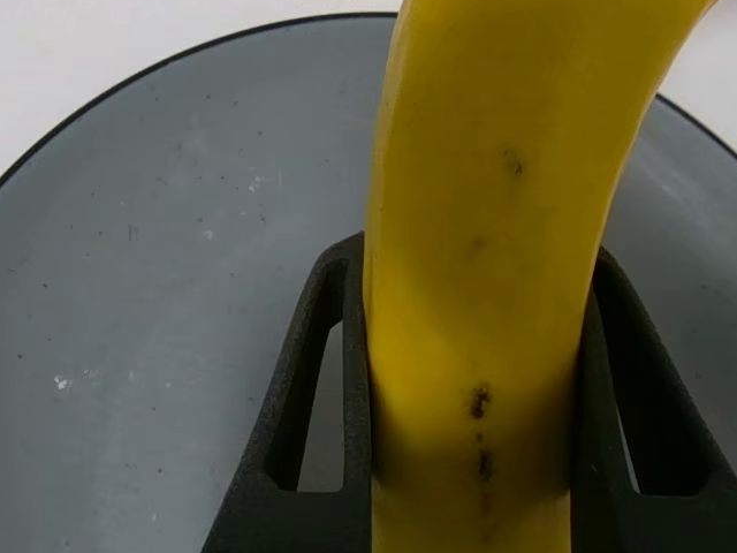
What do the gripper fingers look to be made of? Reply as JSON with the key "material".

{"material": "black plastic"}

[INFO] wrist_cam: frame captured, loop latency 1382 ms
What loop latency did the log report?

1382 ms

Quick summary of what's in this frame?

A yellow banana-like object with a few dark marks sits between two black gripper fingers, above a round grey surface with a dark rim.

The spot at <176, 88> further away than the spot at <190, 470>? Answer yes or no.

Yes.

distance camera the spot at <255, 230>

Approximately 19.2 cm.

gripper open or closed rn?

Closed around an object

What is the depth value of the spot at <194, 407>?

Approximately 17.4 cm.

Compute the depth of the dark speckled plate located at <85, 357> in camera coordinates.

Approximately 17.3 cm.

